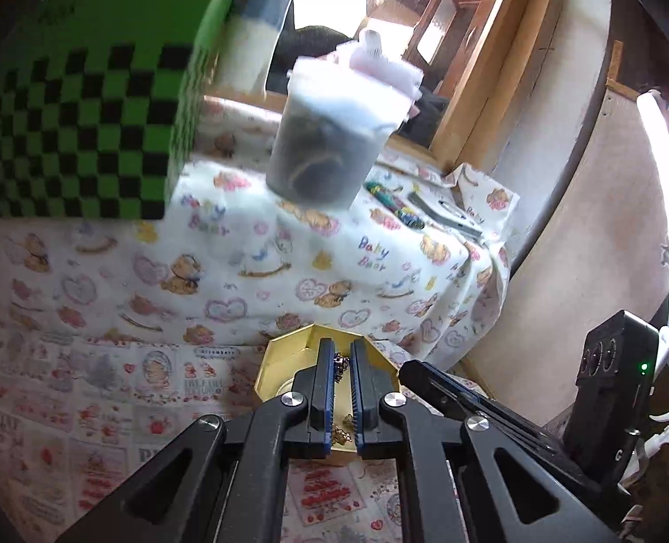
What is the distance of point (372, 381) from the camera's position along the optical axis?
0.299 feet

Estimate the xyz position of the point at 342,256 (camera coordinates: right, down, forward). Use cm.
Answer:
(0.6, -1.1, 20.9)

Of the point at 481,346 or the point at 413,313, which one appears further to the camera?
the point at 481,346

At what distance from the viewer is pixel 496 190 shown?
0.31 m

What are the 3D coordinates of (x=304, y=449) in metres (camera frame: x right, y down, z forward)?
(-0.009, 0.051, 0.066)

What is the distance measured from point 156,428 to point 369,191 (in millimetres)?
306

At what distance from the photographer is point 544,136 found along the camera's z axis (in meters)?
0.27

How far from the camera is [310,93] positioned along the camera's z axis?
0.480 feet

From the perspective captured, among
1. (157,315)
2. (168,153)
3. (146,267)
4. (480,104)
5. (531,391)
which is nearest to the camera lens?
(168,153)

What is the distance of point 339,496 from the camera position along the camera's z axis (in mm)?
157

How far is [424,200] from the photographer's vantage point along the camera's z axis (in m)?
0.30

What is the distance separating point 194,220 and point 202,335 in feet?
0.39

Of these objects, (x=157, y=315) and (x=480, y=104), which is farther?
(x=480, y=104)

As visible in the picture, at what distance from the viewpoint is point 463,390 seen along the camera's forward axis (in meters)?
0.14

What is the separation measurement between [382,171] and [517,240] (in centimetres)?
22.2

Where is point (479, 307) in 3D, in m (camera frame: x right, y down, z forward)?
(0.221, 0.054, 0.367)

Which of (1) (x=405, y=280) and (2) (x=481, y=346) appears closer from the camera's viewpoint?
(1) (x=405, y=280)

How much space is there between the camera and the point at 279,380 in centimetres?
22.8

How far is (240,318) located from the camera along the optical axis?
223 mm

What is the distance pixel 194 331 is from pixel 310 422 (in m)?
0.18

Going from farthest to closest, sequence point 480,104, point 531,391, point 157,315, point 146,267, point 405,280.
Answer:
point 480,104
point 531,391
point 405,280
point 157,315
point 146,267

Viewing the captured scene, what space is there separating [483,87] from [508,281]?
0.996 feet

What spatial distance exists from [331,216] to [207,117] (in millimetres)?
153
